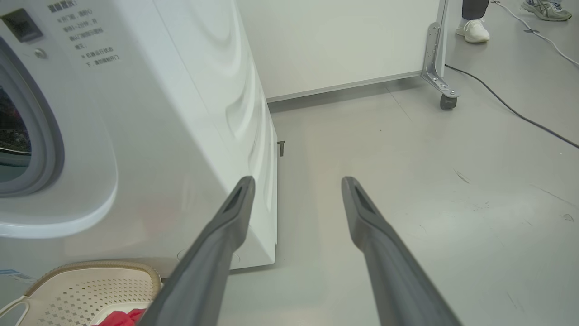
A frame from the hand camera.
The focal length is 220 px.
Question: Which is closer to the camera if you compare the point at (326,267) and the washer at (180,112)?
Answer: The washer at (180,112)

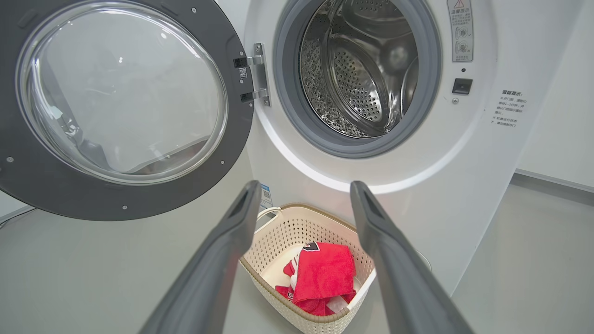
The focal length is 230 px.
Question: Which is closer to the camera if you compare the point at (118,19) and the basket at (273,236)?
Answer: The point at (118,19)

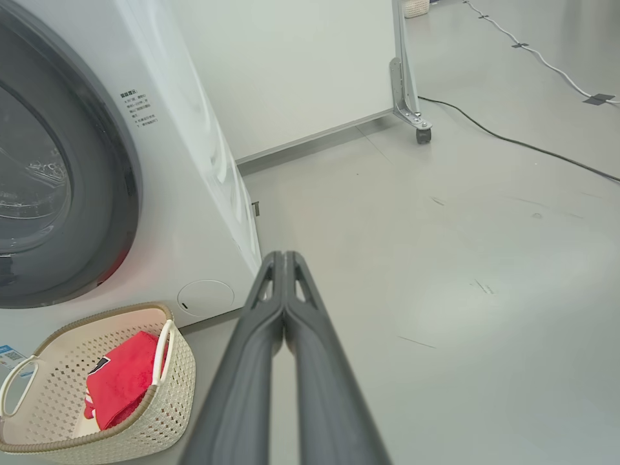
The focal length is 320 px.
Question: Which is closer to the camera if you compare the basket at (168,401) and the point at (507,320)?
Answer: The basket at (168,401)

